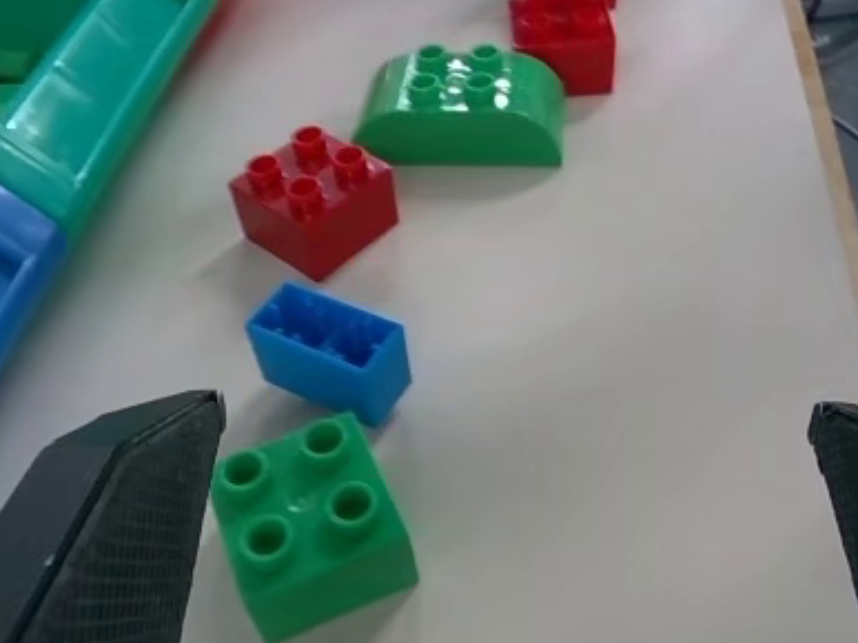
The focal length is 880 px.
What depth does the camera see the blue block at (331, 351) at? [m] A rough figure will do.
0.19 m
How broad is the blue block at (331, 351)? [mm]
25 mm
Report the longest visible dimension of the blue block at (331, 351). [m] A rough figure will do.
0.04 m
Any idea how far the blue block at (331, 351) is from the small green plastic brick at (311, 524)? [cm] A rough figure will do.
4 cm
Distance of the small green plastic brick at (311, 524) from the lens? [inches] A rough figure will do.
6 in
